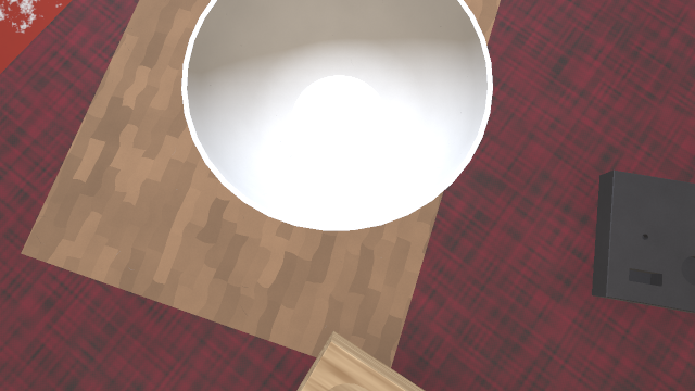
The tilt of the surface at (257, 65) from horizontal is 51 degrees.
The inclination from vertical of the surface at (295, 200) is 34 degrees.
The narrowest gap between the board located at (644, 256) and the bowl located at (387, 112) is 114 mm.
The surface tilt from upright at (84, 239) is 90 degrees.
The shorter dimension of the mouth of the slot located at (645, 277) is 8 mm.
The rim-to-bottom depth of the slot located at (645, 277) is 11 mm.
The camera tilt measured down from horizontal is 80 degrees.
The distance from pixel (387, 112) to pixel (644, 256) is 196 mm.
